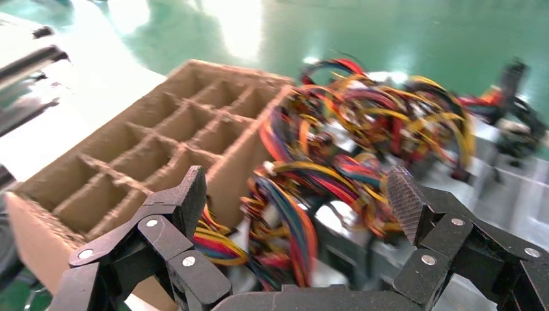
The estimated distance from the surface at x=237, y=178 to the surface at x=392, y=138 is 8 inches.
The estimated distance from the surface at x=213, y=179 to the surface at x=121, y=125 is 9 inches.
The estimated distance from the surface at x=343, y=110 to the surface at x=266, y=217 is 7 inches.
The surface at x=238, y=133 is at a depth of 18 inches.
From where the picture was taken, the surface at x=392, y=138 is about 14 inches away.
